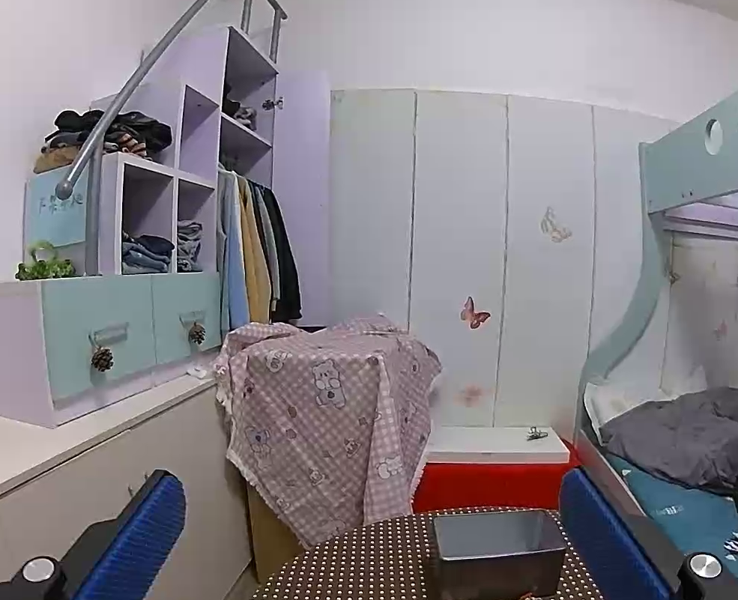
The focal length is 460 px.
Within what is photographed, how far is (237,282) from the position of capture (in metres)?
1.46

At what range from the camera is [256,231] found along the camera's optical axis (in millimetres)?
1576

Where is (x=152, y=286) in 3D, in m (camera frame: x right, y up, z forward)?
(-0.543, 0.042, 1.079)

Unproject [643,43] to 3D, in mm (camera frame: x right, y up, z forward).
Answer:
(1320, 1290, 1719)

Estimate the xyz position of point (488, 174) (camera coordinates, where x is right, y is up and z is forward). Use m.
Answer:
(0.496, 0.535, 1.859)

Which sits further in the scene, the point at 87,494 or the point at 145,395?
the point at 145,395

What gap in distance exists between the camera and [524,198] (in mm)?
1841

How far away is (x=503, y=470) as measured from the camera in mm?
1561

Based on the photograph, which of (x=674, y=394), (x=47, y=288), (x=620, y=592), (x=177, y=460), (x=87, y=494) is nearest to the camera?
(x=620, y=592)

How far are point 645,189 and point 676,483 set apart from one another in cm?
123.5

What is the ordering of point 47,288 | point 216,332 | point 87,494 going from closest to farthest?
1. point 87,494
2. point 47,288
3. point 216,332

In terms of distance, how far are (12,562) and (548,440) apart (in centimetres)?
178.2

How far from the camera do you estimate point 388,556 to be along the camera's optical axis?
0.52m

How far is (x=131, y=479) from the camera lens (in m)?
0.82

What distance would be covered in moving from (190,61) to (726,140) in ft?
5.85

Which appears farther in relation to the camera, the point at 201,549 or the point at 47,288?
the point at 201,549

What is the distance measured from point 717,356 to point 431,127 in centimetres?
167.3

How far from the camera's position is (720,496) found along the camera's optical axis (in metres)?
1.00

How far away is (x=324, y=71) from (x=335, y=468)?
5.302 ft

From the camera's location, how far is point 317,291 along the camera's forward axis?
6.278 feet

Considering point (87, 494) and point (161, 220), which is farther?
point (161, 220)

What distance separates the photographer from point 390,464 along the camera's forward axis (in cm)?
116.1

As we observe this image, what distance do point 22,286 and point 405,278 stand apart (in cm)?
146.7
